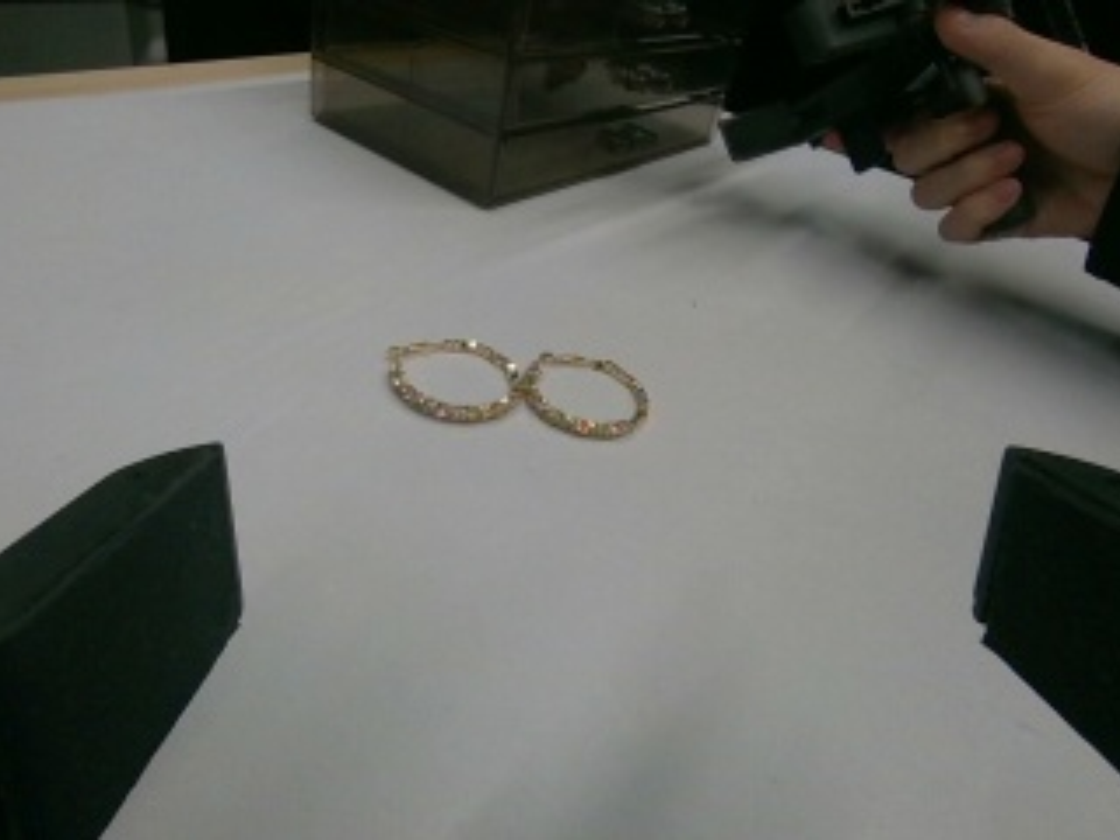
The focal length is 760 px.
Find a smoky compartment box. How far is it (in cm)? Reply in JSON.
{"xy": [519, 96], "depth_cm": 33.6}
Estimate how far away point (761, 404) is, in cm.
28.0
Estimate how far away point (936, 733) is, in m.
0.18
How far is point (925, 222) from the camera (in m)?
0.47
